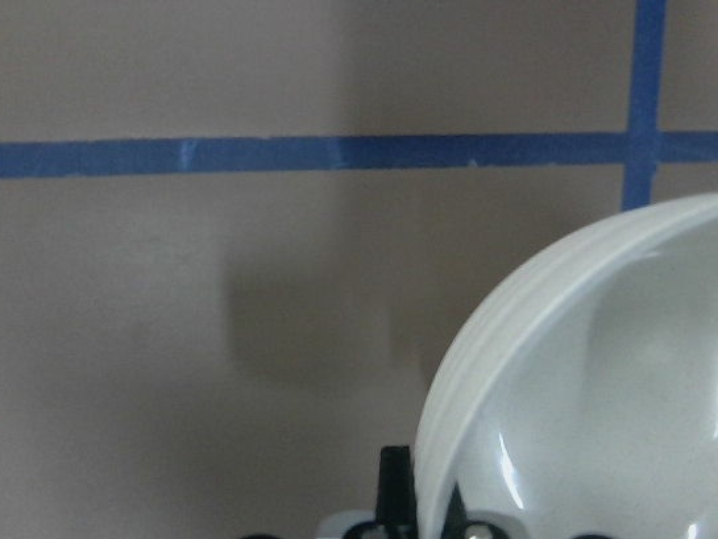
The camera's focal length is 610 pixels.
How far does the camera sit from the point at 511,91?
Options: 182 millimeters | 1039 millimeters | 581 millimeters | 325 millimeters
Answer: 182 millimeters
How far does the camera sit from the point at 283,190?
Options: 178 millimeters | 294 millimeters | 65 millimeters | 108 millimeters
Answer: 178 millimeters
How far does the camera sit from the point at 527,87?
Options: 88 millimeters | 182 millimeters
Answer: 182 millimeters
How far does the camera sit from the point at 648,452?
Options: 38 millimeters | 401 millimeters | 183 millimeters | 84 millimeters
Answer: 183 millimeters
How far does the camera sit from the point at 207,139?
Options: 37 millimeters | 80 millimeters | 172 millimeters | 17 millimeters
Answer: 172 millimeters
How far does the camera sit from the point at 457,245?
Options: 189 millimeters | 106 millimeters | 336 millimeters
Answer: 189 millimeters
